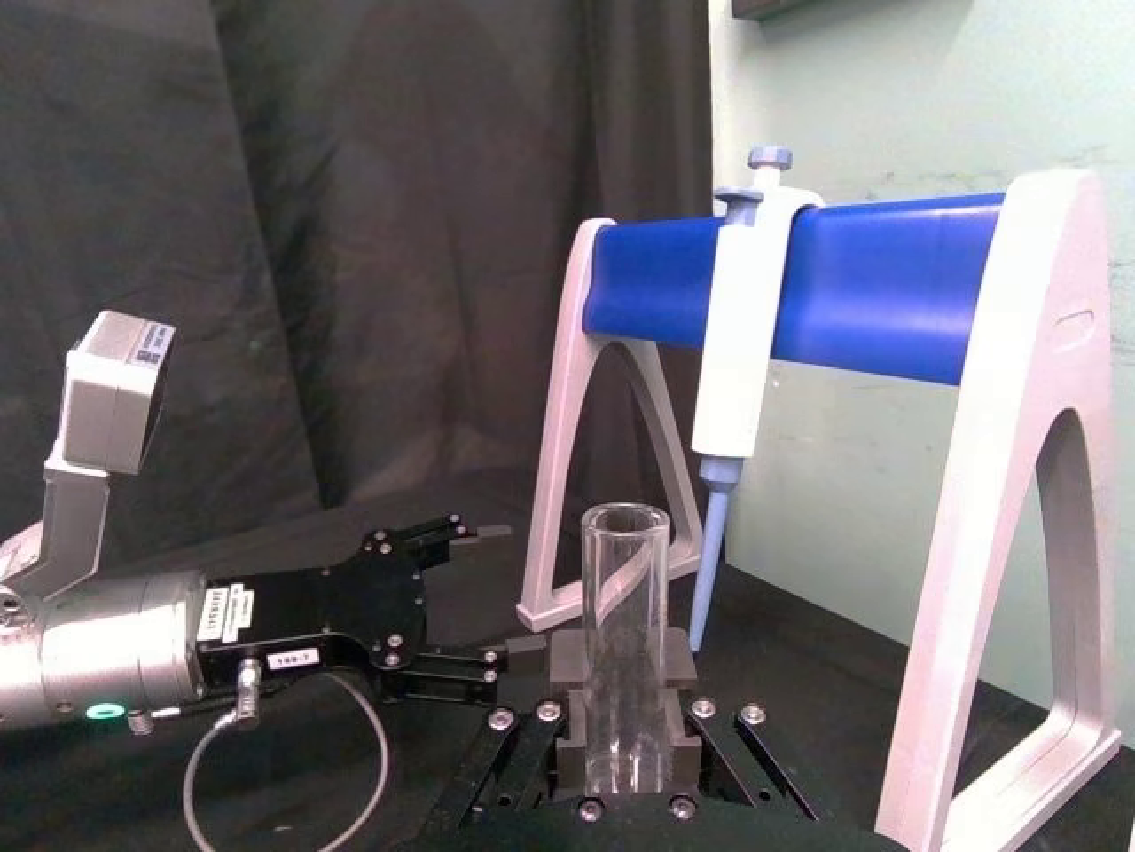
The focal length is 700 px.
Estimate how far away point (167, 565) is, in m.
0.65
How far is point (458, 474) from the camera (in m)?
0.83
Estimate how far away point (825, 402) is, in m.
0.80
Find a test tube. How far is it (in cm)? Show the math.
Pixel: (609, 762)
Edges: (586, 648), (664, 648)
Apparent size = 664 - 586 = 78 px
Actual size: about 1.6 cm
Depth = focal length * actual size / apparent size = 700 * 1.6 / 78 = 14.4 cm
